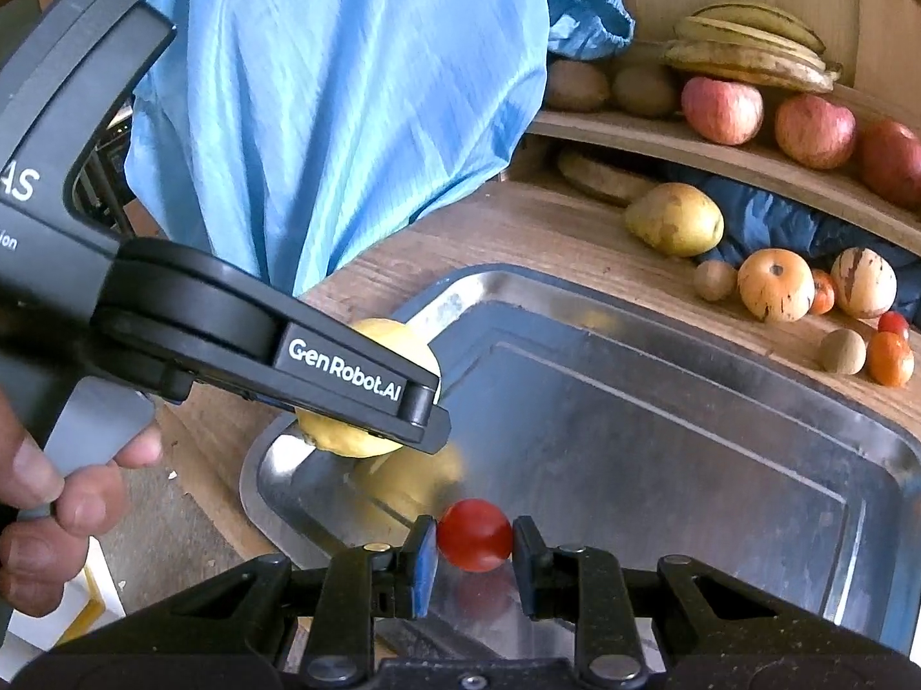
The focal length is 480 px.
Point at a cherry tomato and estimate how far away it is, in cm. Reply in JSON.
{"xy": [474, 531], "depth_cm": 13.4}
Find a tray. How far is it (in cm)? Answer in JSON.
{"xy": [642, 437], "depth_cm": 20.8}
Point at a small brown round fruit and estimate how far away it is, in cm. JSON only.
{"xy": [843, 350], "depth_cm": 20.3}
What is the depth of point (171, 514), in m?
1.078
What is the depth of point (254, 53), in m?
0.227
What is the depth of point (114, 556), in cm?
100.4
